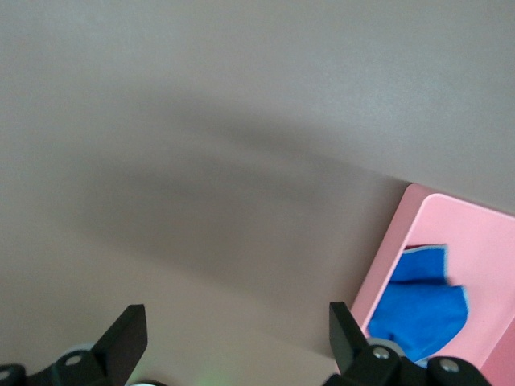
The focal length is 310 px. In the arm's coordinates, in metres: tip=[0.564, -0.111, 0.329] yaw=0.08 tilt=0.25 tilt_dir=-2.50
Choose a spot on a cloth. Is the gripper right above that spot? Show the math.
Cloth: at (418, 305)
Going straight down, the gripper lands at: (295, 180)
Offset right in the picture ≈ 0.182 m
Offset up in the picture ≈ -0.166 m
Picture right, in the arm's axes = (cos(yaw), sin(yaw)) = (cos(0.08), sin(0.08)) = (0.997, 0.080)
Picture up, in the arm's axes = (-sin(yaw), cos(yaw)) = (-0.080, 0.997)
Move = offset right · picture right + offset up · picture up = 0.182 · (0.997, 0.080) + (-0.166) · (-0.080, 0.997) = (0.195, -0.151) m
New position = tip + move = (0.564, -0.111) + (0.195, -0.151) = (0.759, -0.262) m
Length of the move = √(0.195² + (-0.151)²) = 0.247 m
Lined up (within 0.02 m)? 0.247 ≥ 0.02, so no
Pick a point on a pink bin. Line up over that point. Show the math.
Pink bin: at (484, 241)
Going straight down, the gripper lands at: (295, 180)
Offset right in the picture ≈ 0.276 m
Offset up in the picture ≈ -0.083 m
Picture right, in the arm's axes = (cos(yaw), sin(yaw)) = (cos(0.08), sin(0.08)) = (0.997, 0.080)
Picture up, in the arm's axes = (-sin(yaw), cos(yaw)) = (-0.080, 0.997)
Move = offset right · picture right + offset up · picture up = 0.276 · (0.997, 0.080) + (-0.083) · (-0.080, 0.997) = (0.282, -0.061) m
New position = tip + move = (0.564, -0.111) + (0.282, -0.061) = (0.846, -0.172) m
Length of the move = √(0.282² + (-0.061)²) = 0.289 m
Lined up before moving (within 0.02 m)? 0.289 ≥ 0.02, so no
